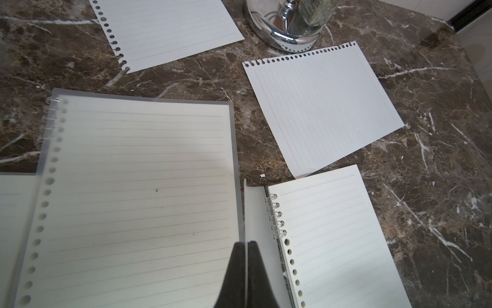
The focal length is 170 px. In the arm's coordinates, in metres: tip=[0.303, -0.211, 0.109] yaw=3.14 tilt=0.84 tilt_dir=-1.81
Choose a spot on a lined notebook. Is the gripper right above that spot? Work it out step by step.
Lined notebook: at (134, 234)
Where the gripper would land: (221, 236)
Offset right in the image ~ -0.082 m
Offset up in the image ~ 0.004 m
Image right, in the arm's axes = (cos(yaw), sin(yaw)) = (cos(3.14), sin(3.14)) = (-1.000, 0.002)
Image up, in the arm's axes = (-sin(yaw), cos(yaw)) = (-0.002, -1.000)
Move = offset right * image right + offset up * image up = -0.082 * (-1.000, 0.002) + 0.004 * (-0.002, -1.000) = (0.082, -0.004) m
New position = tip + move = (0.303, -0.211) + (0.082, -0.004) = (0.385, -0.215) m
Distance to move = sqrt(0.082**2 + (-0.004)**2) = 0.082 m
Lined up (within 0.02 m)? 0.082 >= 0.02, so no
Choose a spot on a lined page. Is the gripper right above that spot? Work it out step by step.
Lined page: at (342, 268)
Where the gripper would land: (221, 236)
Offset right in the image ~ 0.145 m
Offset up in the image ~ -0.037 m
Image right, in the arm's axes = (cos(yaw), sin(yaw)) = (cos(3.14), sin(3.14)) = (-1.000, 0.002)
Image up, in the arm's axes = (-sin(yaw), cos(yaw)) = (-0.002, -1.000)
Move = offset right * image right + offset up * image up = 0.145 * (-1.000, 0.002) + (-0.037) * (-0.002, -1.000) = (-0.145, 0.037) m
New position = tip + move = (0.303, -0.211) + (-0.145, 0.037) = (0.158, -0.174) m
Distance to move = sqrt((-0.145)**2 + 0.037**2) = 0.150 m
Lined up (within 0.02 m)? 0.150 >= 0.02, so no
